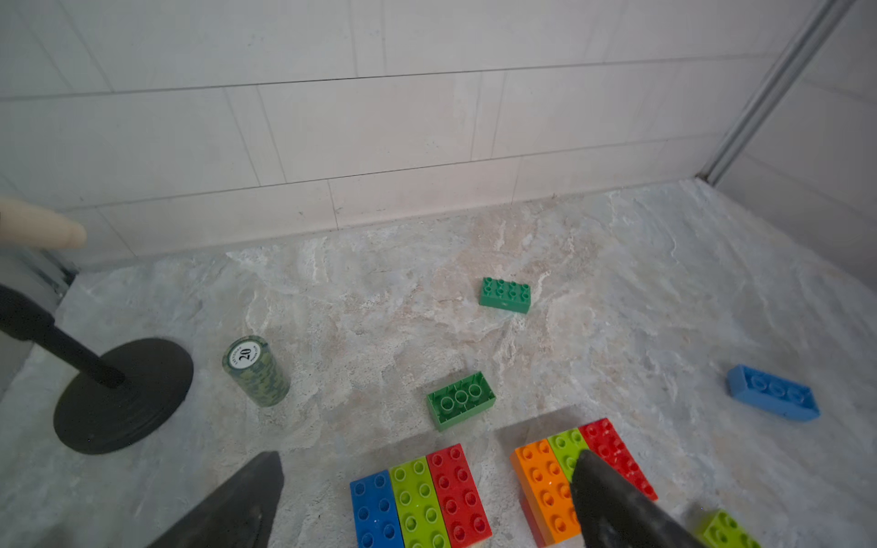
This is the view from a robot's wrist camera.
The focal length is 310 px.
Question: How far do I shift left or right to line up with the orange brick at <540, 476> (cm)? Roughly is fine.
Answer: 9 centimeters to the right

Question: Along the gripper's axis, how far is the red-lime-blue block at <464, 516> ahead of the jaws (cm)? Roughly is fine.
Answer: 7 centimeters

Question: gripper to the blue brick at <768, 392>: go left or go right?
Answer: right

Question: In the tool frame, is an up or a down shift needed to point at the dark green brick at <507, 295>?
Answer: down

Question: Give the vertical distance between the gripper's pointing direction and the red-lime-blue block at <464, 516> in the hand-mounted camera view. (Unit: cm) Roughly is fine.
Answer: 16 centimeters down

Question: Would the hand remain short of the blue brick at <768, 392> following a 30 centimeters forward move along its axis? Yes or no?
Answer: no

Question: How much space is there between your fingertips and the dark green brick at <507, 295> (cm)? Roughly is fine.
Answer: 32 centimeters

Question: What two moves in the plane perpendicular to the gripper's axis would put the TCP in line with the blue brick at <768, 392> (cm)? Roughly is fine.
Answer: 35 centimeters to the right, 14 centimeters down

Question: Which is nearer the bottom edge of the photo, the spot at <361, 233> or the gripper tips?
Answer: the gripper tips

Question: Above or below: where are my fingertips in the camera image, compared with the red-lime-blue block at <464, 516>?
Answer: above

